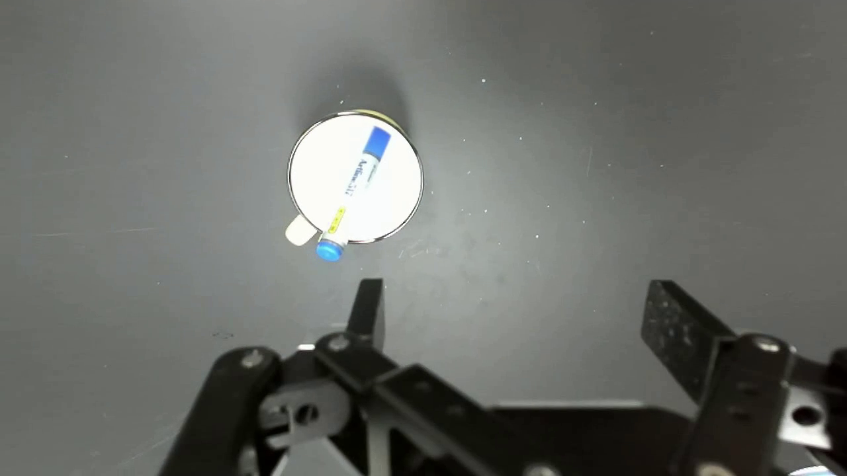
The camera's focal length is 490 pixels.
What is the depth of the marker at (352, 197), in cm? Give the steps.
Physical span ≈ 10.0 cm
Edge pixels: (325, 260), (382, 129)
Apparent span = sqrt((382 - 325)^2 + (260 - 129)^2) = 143 px
Depth = focal length * physical span / apparent span = 490 * 10.0 / 143 = 34.3 cm
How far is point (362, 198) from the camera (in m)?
0.349
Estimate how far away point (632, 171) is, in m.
0.446
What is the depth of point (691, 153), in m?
0.443
